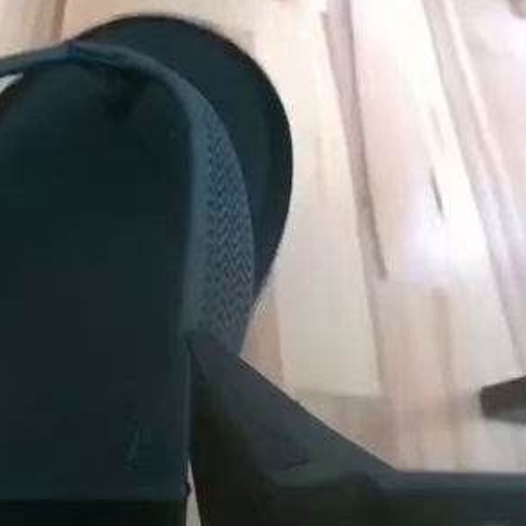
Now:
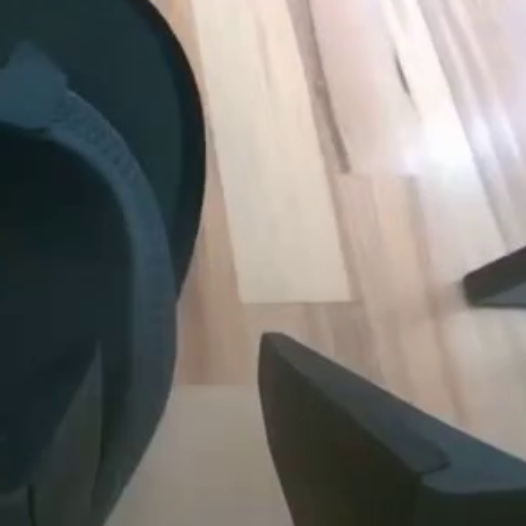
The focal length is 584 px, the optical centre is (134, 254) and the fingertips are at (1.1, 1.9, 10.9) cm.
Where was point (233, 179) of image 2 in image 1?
[284, 275]
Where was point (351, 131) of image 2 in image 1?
[389, 241]
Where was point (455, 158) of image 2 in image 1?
[478, 276]
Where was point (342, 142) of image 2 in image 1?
[381, 251]
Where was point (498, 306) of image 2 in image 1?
[510, 420]
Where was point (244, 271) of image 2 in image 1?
[288, 358]
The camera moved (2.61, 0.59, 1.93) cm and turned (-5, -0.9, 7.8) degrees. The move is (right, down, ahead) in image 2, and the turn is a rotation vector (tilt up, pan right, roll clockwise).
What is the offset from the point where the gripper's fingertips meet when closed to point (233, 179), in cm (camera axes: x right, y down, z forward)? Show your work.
In image 1: (284, 275)
Lens distortion: small
Without the rotation = (284, 275) rotated by (5, 0.9, -7.8) degrees = (292, 203)
Shift in x = 292 - 233 = 59 px
Pixels from centre = 292 - 134 = 158 px
Depth = (focal length · move right - pixels from centre · move ahead) / shift = (584 · 2.61 - 158 · 1.93) / 59 = (1524.24 - 304.94) / 59 = 1219.3 / 59 = 20.7 cm
Right of the camera = (x - centre x) · depth / focal length = (233 - 134) · 20.7 / 584 = 3.5 cm
Down from the camera = (y - centre y) · depth / focal length = (179 - 254) · 20.7 / 584 = -2.7 cm
Offset = (right, down, depth) - fingertips = (3.5, -2.7, 20.7) - (1.1, 1.9, 10.9) = (2.4, -4.6, 9.8) cm
Would closing now pinch that exact spot? no
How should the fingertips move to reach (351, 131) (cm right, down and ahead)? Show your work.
In image 1: (389, 241)
Lens distortion: small
Without the rotation = (389, 241) rotated by (5, 0.9, -7.8) degrees = (394, 154)
Shift in x = 394 - 351 = 43 px
Pixels from centre = 394 - 134 = 260 px
Depth = (focal length · move right - pixels from centre · move ahead) / shift = (584 · 2.61 - 260 · 1.93) / 43 = (1524.24 - 501.8) / 43 = 1022.44 / 43 = 23.8 cm
Right of the camera = (x - centre x) · depth / focal length = (351 - 134) · 23.8 / 584 = 8.8 cm
Down from the camera = (y - centre y) · depth / focal length = (131 - 254) · 23.8 / 584 = -5.0 cm
Offset = (right, down, depth) - fingertips = (8.8, -5.0, 23.8) - (1.1, 1.9, 10.9) = (7.7, -6.9, 12.9) cm
Would closing now pinch that exact spot? no
